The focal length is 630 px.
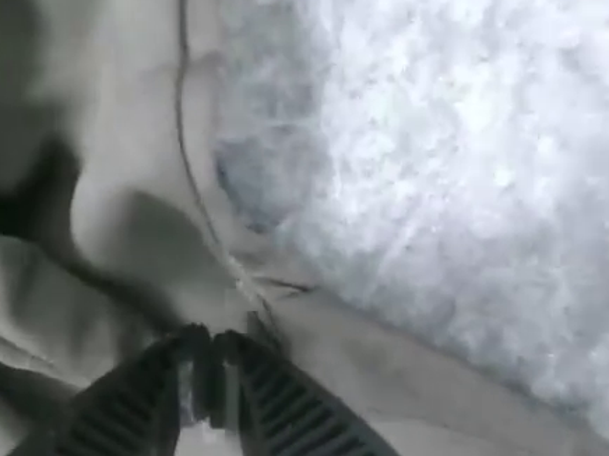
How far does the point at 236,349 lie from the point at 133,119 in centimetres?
4.9

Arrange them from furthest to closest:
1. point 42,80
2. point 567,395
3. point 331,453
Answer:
point 567,395 → point 42,80 → point 331,453

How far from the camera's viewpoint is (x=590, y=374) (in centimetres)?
15.6

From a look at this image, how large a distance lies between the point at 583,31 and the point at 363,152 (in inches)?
1.68

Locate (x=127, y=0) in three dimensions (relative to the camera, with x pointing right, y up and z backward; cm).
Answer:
(-3.1, 4.0, -11.1)

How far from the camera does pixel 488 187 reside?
13.2 centimetres

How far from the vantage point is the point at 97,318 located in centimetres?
13.6

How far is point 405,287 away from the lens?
14.4 cm

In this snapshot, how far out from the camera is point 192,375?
11.8cm

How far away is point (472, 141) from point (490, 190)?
0.038 ft

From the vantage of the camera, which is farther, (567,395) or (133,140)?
(567,395)

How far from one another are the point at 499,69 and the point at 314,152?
0.120 ft

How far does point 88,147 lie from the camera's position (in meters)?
0.125

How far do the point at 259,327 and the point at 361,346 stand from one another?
0.075 ft

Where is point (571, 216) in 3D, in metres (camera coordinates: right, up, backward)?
(0.054, 0.002, -0.135)

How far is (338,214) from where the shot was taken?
135 mm

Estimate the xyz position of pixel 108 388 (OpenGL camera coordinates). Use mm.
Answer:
(-33, -27, -103)

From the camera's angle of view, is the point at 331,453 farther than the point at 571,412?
No

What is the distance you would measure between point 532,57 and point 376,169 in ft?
0.111

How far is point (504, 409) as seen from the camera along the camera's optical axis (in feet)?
0.488

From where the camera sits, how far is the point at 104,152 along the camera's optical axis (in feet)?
0.405

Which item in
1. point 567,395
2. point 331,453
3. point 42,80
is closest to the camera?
point 331,453

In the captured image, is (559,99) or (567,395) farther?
(567,395)
